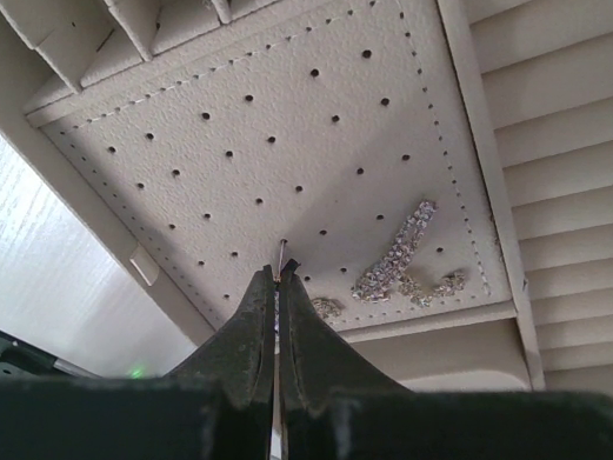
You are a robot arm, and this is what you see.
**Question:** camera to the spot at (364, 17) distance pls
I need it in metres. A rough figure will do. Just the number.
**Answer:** 0.10

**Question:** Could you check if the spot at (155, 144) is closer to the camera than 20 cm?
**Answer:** Yes.

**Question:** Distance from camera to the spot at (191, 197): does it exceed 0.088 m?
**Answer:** Yes.

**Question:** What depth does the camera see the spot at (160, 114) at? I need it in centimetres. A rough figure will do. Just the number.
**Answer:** 12

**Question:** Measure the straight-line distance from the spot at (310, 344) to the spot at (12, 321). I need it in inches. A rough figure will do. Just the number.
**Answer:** 12

